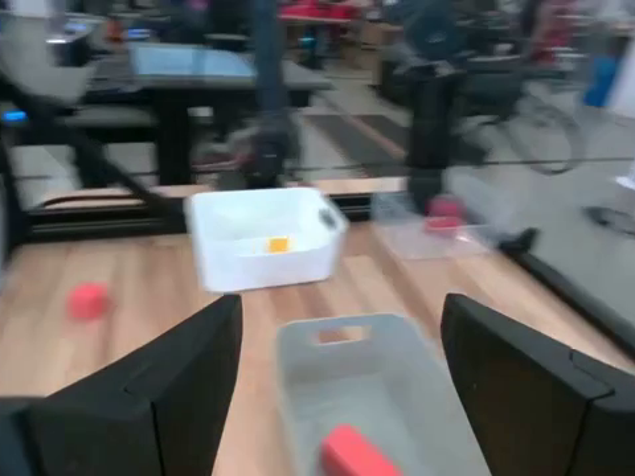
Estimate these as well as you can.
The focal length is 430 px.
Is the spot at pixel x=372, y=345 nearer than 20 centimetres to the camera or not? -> No
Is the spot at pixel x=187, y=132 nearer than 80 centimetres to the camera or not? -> No
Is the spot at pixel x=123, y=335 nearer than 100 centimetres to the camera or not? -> Yes
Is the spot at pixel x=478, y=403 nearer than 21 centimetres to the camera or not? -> Yes
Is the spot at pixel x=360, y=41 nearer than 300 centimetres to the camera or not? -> No
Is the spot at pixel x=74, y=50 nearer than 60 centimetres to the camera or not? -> No
